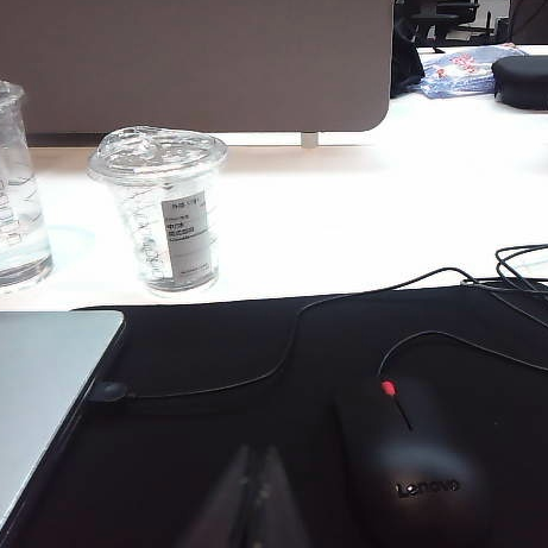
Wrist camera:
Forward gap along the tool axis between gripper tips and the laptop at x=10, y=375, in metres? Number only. 0.161
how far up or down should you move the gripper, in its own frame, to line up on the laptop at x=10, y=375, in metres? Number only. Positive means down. 0.133
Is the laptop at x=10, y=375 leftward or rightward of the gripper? left
